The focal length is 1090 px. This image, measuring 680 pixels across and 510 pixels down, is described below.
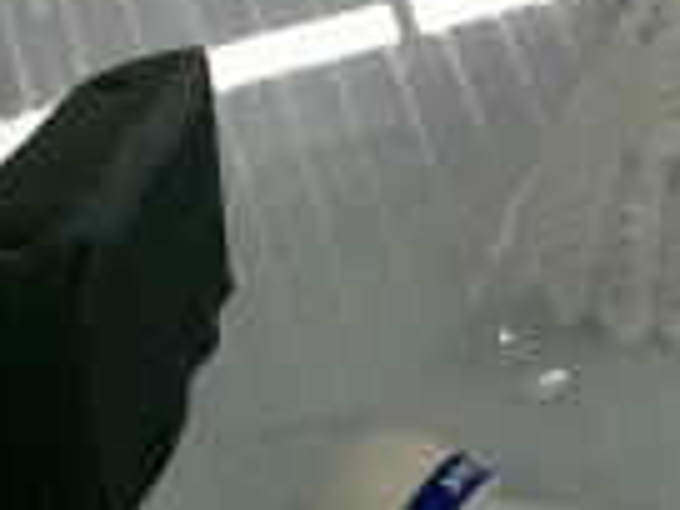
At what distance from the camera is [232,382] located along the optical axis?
0.602ft

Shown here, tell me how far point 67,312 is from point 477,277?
0.115m

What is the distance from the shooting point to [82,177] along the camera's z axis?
8.5 centimetres

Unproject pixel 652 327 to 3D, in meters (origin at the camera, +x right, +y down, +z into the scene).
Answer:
(0.054, 0.012, 0.182)

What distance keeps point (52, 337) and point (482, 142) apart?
0.123m

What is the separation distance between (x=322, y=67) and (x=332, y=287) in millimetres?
40

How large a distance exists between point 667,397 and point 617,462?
0.014 meters

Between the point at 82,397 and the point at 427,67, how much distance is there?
0.125 meters

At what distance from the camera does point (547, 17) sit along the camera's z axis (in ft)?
0.633

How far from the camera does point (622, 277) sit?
0.182m

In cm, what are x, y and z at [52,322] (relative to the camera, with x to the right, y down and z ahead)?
(-1.9, 0.4, 7.7)

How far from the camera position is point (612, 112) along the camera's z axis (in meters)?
0.172

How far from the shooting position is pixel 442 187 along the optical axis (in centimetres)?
18.8

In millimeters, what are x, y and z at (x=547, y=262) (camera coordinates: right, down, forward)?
(35, 1, 182)

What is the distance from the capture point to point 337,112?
191 millimetres

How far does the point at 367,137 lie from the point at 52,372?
0.388 feet

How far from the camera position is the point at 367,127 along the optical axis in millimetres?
191

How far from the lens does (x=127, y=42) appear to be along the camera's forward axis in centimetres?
19.5
